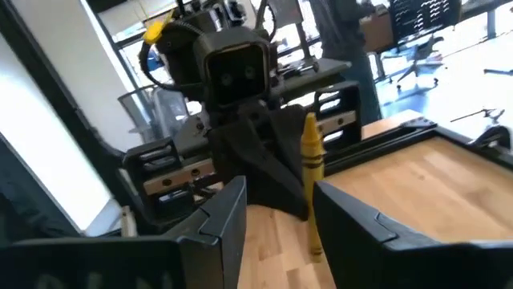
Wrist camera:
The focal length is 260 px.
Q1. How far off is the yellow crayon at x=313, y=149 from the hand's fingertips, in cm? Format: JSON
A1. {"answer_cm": 1.9}

